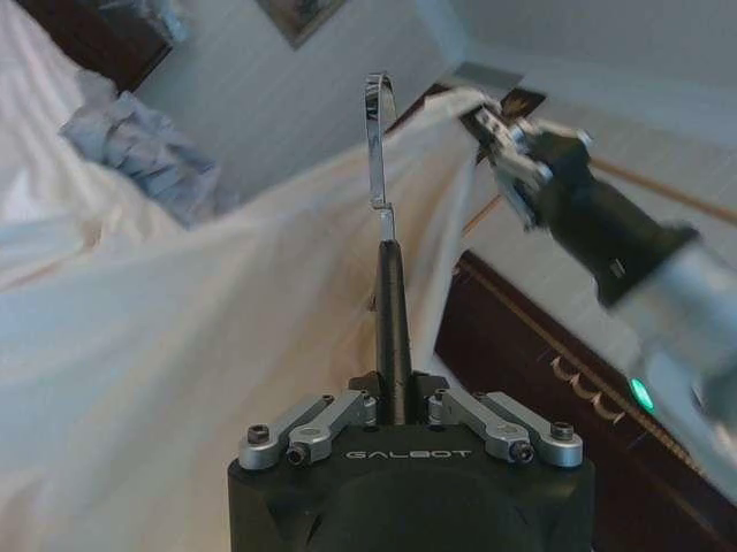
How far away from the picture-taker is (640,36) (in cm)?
224.2

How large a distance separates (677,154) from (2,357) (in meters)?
2.574

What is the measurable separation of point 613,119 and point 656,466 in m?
1.833

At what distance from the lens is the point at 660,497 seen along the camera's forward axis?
4.798 feet

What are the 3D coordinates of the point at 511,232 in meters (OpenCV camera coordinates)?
(0.763, -0.266, 2.459)

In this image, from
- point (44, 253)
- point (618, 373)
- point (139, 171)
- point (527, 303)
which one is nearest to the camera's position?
point (44, 253)

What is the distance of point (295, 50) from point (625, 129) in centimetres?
223.8

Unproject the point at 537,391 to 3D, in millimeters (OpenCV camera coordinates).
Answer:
(690, 456, 1881)

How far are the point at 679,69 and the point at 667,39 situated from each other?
171 mm

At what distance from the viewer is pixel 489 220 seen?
2.602 meters

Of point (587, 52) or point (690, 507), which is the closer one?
point (690, 507)

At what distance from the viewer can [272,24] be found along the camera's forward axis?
309.0 centimetres

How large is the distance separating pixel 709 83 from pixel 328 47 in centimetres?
238.3

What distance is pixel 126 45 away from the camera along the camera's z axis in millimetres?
2426

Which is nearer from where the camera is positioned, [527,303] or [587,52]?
[527,303]

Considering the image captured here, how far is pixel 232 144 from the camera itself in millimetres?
3391

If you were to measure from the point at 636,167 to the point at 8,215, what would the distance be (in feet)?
8.123

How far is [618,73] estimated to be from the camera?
8.372 feet

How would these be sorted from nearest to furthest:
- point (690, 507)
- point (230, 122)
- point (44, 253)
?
point (44, 253), point (690, 507), point (230, 122)

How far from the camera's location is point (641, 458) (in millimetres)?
1546

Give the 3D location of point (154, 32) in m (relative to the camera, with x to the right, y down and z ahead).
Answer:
(-1.176, -1.358, 2.448)

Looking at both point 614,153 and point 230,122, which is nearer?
point 614,153

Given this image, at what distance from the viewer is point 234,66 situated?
3.124m
